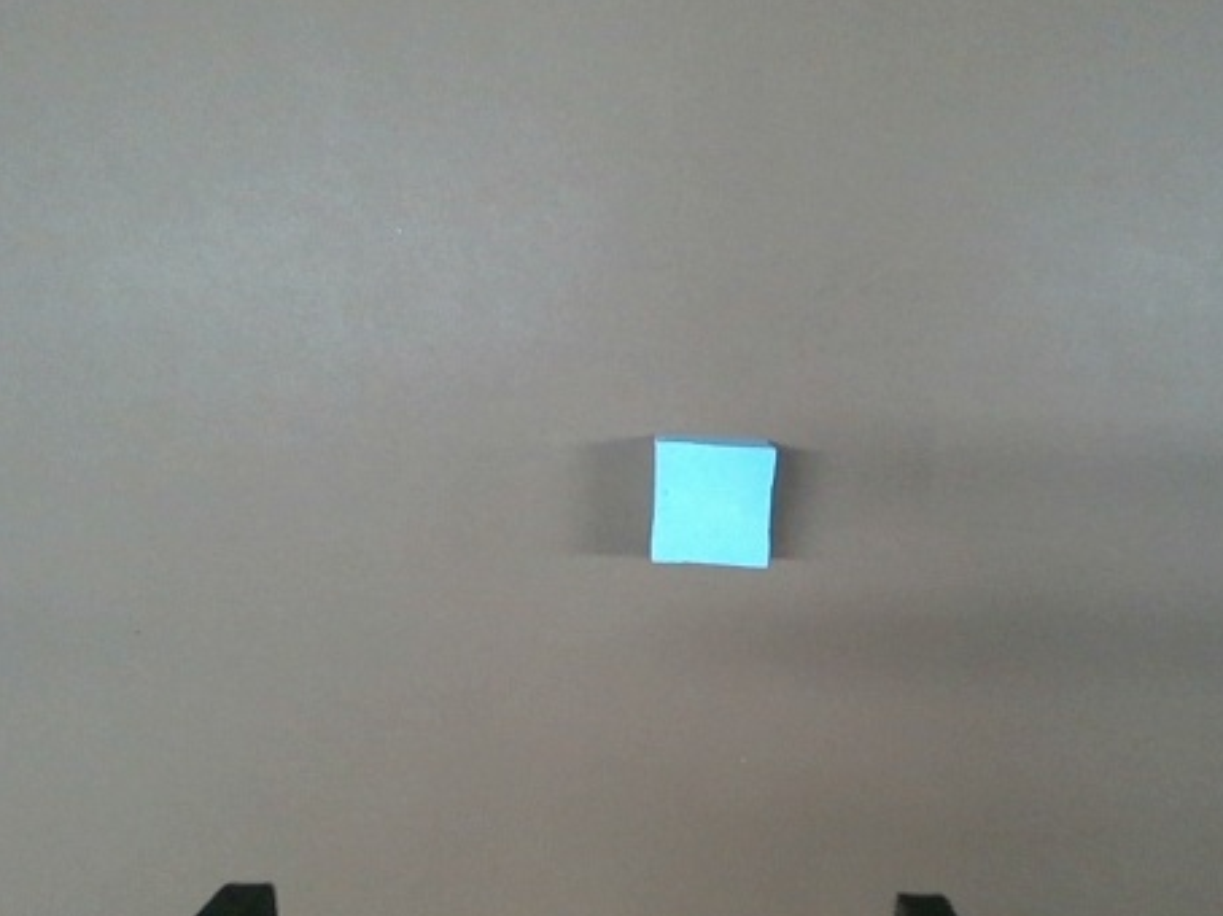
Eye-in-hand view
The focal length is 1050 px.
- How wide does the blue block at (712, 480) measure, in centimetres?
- 5.6 cm
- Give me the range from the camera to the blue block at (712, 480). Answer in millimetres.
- 512 mm
